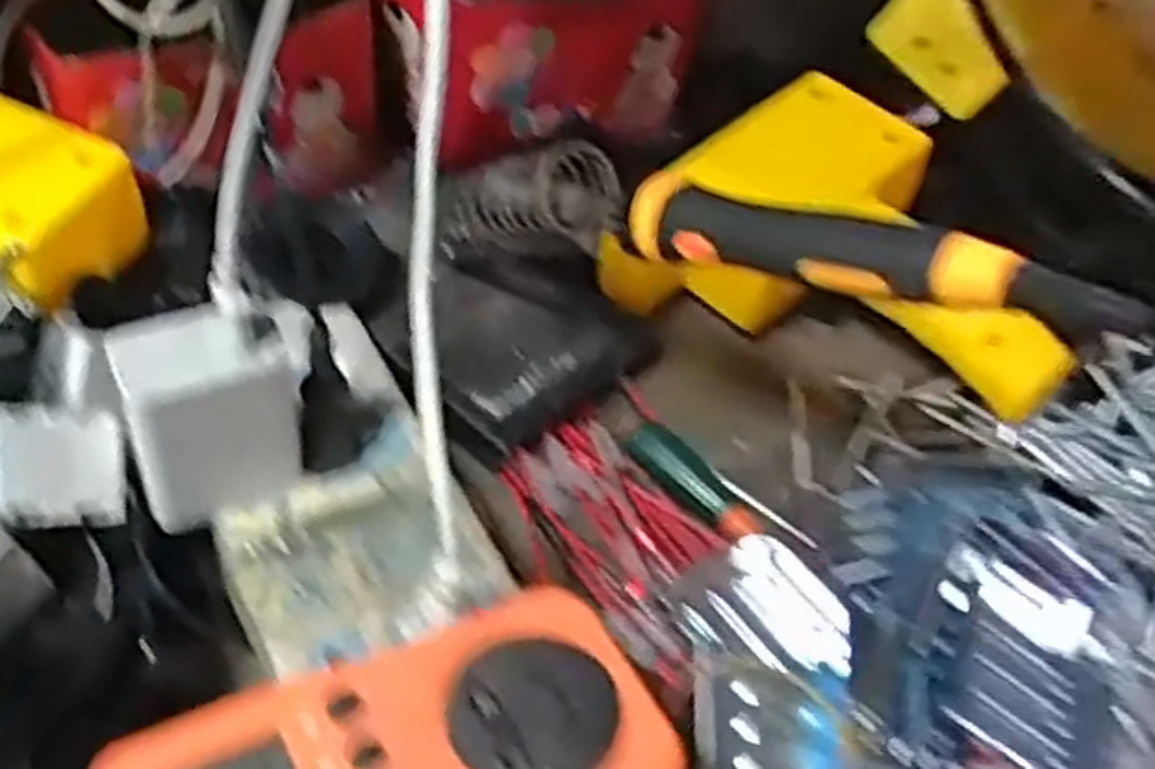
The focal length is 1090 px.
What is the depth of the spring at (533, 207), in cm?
36.0
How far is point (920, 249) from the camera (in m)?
0.26
